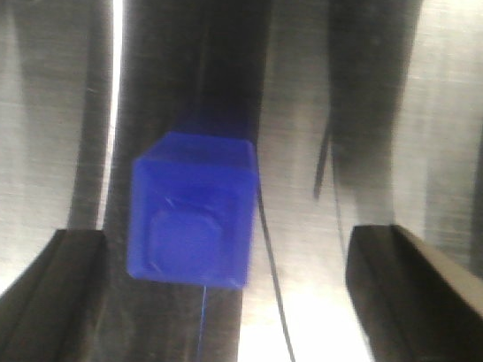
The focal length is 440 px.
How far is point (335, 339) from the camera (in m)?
0.232
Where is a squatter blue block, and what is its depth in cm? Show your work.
Location: (195, 181)
Edge pixels: (130, 203), (252, 215)
Span in the image = sqrt((252 - 130)^2 + (215 - 203)^2) = 123 px
Actual span: about 4.1 cm
Distance from the camera = focal length * actual span / span in the image = 440 * 4.1 / 123 = 14.7 cm
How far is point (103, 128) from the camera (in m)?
0.226
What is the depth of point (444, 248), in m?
0.224
